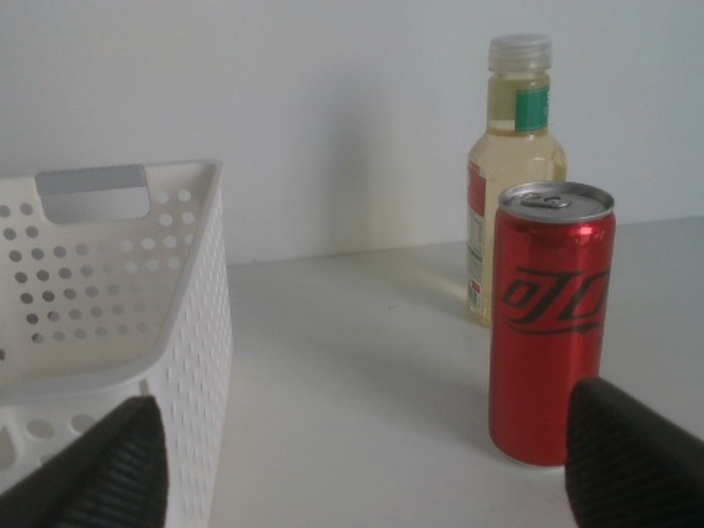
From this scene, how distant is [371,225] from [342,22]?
18.6cm

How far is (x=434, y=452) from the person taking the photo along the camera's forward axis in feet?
1.231

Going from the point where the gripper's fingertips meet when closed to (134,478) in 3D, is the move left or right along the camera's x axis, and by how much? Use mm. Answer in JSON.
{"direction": "left", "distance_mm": 37}

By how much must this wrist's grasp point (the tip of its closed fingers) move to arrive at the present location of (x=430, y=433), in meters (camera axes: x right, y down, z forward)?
(0.042, 0.068, 0.271)

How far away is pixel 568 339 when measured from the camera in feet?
1.050

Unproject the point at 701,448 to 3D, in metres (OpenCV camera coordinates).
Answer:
(0.047, 0.025, 0.090)

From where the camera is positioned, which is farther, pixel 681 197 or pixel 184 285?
pixel 681 197

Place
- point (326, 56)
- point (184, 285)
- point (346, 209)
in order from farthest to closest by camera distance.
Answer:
point (346, 209) > point (326, 56) > point (184, 285)

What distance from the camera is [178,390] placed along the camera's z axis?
259 mm

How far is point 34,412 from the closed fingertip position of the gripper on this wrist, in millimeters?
156

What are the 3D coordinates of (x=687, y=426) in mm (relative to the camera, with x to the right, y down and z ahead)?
(191, 93, 382)

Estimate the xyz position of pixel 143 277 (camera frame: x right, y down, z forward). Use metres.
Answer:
(-0.147, 0.010, 0.467)

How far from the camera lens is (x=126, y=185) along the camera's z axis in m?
0.443

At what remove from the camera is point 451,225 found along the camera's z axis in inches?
25.46

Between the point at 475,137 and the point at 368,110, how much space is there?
0.102 m

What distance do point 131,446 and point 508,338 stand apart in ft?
0.847

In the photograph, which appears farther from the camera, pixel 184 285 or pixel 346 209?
pixel 346 209

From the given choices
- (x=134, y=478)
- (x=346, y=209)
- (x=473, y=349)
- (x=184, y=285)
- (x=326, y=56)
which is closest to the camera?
(x=134, y=478)

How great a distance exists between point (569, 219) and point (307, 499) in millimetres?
193

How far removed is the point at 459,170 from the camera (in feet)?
2.045

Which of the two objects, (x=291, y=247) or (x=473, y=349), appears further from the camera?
(x=291, y=247)

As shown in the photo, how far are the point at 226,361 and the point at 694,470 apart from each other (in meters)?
0.380

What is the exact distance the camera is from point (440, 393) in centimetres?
42.7

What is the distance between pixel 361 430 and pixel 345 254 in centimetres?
27.2

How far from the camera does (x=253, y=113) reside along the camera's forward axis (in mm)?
582

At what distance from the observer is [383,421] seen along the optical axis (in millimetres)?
404

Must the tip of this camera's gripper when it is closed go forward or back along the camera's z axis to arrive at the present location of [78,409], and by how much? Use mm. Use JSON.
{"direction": "forward", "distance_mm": 109}
